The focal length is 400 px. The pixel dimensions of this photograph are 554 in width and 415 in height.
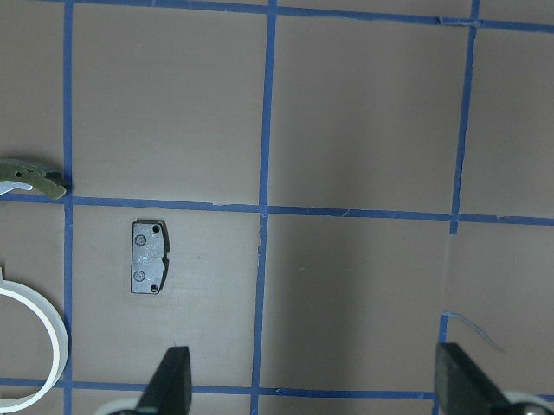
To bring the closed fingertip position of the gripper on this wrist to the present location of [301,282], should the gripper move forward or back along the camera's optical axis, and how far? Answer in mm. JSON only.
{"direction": "forward", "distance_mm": 350}

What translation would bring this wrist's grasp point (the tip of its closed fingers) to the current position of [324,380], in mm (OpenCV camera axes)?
(45, 170, 364)

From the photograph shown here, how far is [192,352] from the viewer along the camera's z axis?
0.515 m

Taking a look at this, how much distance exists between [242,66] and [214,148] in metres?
0.104

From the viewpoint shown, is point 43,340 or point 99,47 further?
point 43,340

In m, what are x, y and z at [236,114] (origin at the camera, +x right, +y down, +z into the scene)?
(-0.054, -0.112, 0.487)

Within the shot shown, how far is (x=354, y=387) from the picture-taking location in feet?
1.727

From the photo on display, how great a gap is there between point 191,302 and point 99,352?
13.5cm

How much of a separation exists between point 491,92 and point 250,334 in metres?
0.427

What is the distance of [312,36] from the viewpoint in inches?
18.93

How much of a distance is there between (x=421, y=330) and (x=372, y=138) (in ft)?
0.844

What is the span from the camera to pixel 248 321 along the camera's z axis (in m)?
0.513

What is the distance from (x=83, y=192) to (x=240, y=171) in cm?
19.3

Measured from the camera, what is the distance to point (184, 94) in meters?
0.483

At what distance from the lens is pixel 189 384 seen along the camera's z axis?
0.474 ft

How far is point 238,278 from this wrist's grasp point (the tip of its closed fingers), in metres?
0.355

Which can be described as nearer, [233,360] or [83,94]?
[83,94]

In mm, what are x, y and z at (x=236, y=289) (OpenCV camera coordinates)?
(-56, 105, 509)

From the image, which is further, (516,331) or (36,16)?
(516,331)

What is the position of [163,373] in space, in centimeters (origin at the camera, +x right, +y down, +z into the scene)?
(-3.7, 5.2, 12.5)

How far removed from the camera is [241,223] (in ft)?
1.642

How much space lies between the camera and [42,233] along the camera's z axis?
1.620 ft

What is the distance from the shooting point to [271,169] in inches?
19.50

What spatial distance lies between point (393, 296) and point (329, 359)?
0.381 feet

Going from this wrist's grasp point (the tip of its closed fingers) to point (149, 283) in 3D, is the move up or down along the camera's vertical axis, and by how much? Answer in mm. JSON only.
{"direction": "down", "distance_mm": 36}
